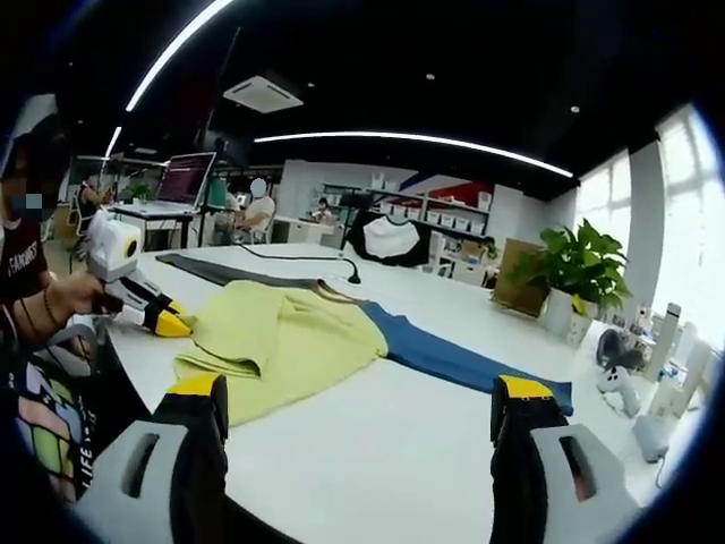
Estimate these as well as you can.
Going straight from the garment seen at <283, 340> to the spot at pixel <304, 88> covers 3.4m.
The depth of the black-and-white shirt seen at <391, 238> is 1.3m.
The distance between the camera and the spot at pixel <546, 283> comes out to 0.6m.
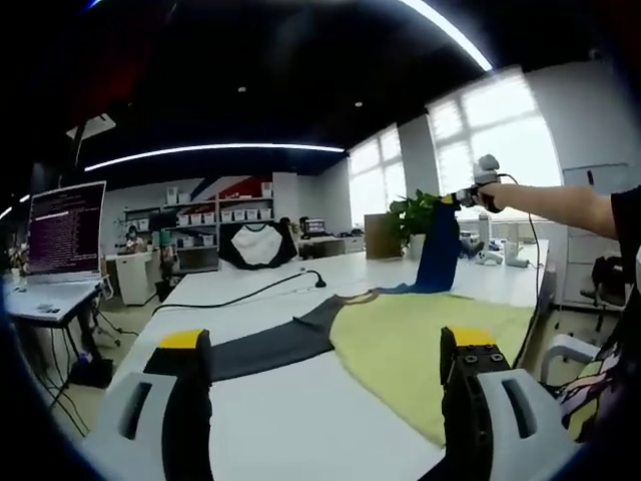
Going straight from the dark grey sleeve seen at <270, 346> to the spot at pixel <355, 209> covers 4.4m.
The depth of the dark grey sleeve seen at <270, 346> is 0.3m.
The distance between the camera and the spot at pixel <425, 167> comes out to 2.7m.
